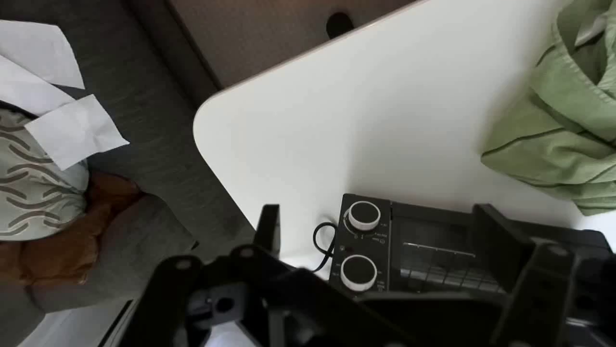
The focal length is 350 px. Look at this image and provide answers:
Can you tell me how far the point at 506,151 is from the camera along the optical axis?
0.42 metres

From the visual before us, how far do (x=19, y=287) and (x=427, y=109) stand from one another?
1.29m

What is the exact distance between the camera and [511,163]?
0.43m

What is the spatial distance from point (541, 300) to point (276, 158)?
0.47m

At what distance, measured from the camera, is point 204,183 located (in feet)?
3.48

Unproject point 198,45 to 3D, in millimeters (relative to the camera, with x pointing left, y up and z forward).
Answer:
(399, 466, 1256)

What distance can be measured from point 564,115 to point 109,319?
5.472 feet

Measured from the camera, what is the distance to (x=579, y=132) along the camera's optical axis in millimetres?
395

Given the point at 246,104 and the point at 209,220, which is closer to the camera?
the point at 246,104

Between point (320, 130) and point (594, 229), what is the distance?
1.352 ft

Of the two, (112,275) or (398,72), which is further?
(112,275)

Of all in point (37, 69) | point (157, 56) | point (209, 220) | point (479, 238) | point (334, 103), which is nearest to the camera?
point (479, 238)

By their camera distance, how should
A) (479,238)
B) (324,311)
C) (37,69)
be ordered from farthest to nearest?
(37,69) > (479,238) > (324,311)

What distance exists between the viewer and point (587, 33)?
1.146 ft

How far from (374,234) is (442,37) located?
0.25 meters

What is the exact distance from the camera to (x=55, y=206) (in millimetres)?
970

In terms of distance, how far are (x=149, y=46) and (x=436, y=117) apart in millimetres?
847

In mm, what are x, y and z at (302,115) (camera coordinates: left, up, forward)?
(12, 84, 492)

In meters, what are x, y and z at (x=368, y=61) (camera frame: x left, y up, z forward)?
(-0.071, 0.140, 0.431)

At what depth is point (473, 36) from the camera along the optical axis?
0.39 m

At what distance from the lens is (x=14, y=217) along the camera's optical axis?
90.6cm

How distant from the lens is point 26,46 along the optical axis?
827mm

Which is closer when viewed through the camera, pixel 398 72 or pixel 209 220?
pixel 398 72
